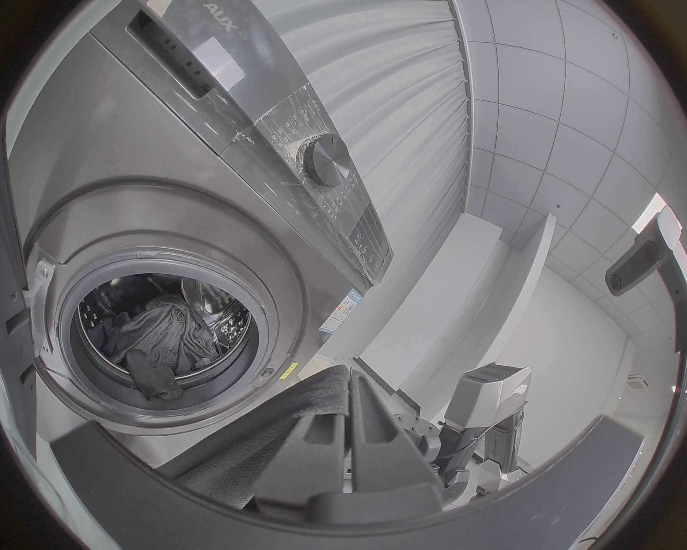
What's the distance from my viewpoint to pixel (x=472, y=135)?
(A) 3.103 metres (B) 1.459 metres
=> B
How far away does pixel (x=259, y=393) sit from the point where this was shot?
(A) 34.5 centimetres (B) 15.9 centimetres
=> A
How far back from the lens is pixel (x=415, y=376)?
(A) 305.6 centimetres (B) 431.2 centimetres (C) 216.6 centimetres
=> C
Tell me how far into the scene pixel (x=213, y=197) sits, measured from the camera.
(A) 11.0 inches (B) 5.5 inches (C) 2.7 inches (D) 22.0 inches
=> B
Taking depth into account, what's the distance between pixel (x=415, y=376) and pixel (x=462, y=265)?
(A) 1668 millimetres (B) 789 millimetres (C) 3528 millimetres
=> A
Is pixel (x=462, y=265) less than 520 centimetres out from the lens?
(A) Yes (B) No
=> A
